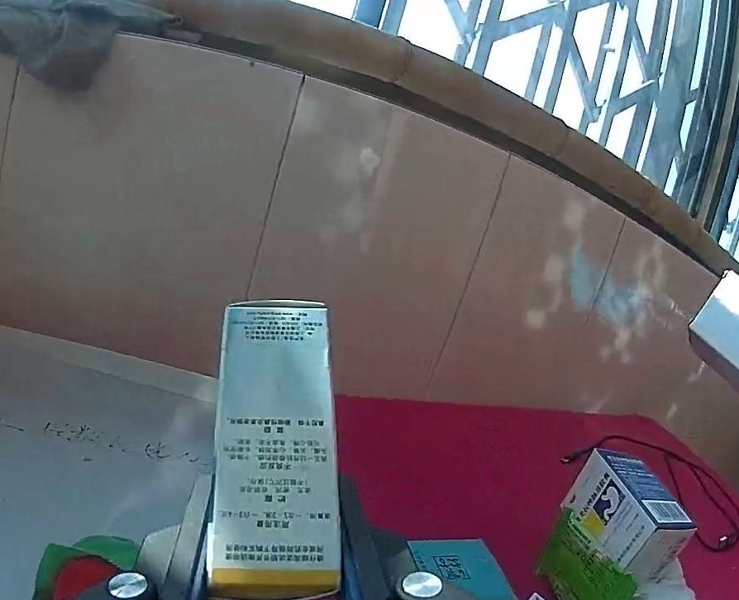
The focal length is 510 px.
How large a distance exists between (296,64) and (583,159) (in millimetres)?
341

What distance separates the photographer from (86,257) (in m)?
0.321

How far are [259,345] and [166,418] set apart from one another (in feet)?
0.791

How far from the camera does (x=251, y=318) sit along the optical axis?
117mm

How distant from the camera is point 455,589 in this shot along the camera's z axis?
7.5 centimetres

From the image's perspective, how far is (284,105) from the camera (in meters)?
0.345

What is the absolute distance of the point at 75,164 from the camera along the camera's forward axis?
0.296 metres

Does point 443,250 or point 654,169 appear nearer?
point 443,250

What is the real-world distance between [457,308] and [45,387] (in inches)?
13.98

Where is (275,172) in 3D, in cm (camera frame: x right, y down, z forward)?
(-6.6, -9.4, 36.0)

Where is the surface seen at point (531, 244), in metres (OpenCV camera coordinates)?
(0.161, -0.057, 0.485)

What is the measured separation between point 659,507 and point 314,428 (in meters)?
0.265

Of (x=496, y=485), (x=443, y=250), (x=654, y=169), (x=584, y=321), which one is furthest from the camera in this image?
(x=654, y=169)

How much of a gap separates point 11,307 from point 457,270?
37.3cm

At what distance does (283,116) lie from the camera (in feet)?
1.140

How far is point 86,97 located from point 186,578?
12.61 inches

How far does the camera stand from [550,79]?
69.8cm

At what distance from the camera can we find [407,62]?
1.298ft

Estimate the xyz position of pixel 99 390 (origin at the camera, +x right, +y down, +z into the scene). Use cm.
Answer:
(-17.9, 5.9, 30.2)

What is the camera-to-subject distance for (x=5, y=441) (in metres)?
0.230

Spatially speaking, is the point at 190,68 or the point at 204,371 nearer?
the point at 190,68

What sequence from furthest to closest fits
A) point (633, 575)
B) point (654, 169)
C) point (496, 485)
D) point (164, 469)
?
point (654, 169) > point (496, 485) > point (164, 469) > point (633, 575)

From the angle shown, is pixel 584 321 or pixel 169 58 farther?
pixel 584 321
